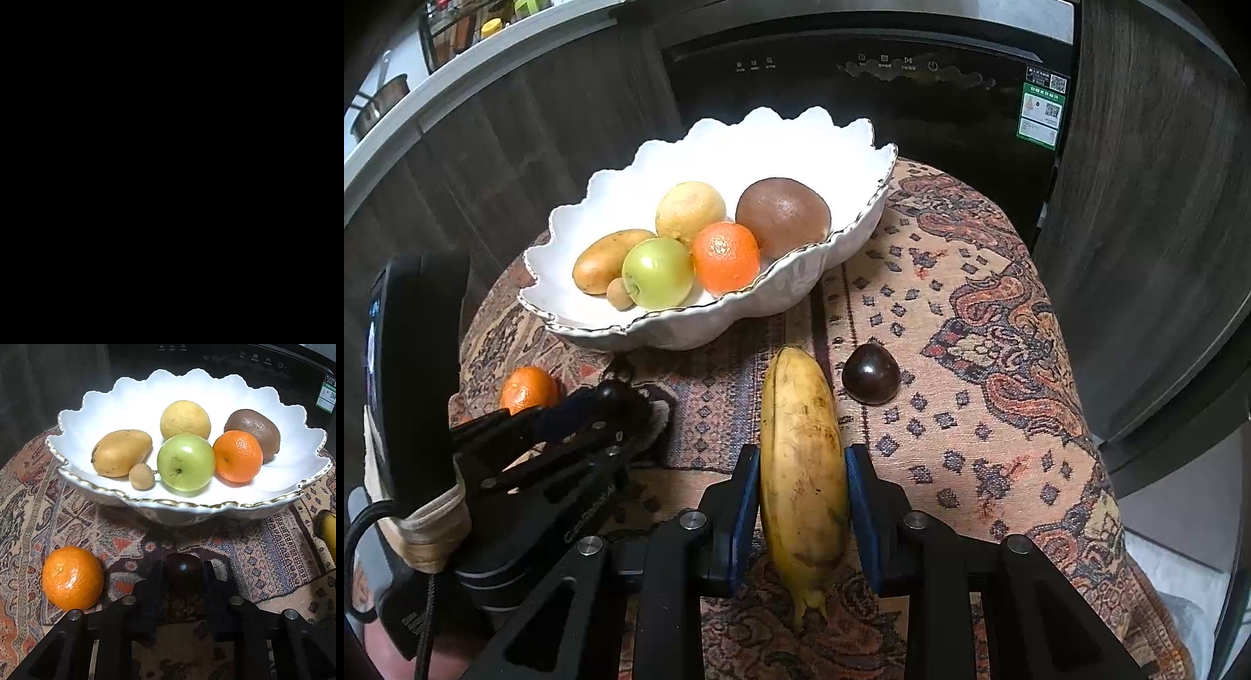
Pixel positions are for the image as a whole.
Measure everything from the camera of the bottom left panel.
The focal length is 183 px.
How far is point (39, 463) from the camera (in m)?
0.202
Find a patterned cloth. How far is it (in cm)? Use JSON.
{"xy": [289, 546], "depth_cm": 13.8}
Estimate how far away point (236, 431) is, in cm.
14.2
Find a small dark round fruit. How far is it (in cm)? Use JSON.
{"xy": [184, 567], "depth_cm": 10.7}
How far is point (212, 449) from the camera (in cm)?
15.2
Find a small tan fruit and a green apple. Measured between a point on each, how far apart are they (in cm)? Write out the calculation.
Small tan fruit: pixel (141, 476), depth ≈ 14.9 cm
Green apple: pixel (185, 461), depth ≈ 13.1 cm
Difference across the image ≈ 3.7 cm
Depth difference = 14.9 - 13.1 = 1.8 cm
Distance = √(difference across the image² + depth difference²) = √(3.7² + 1.8²) = 4.1 cm
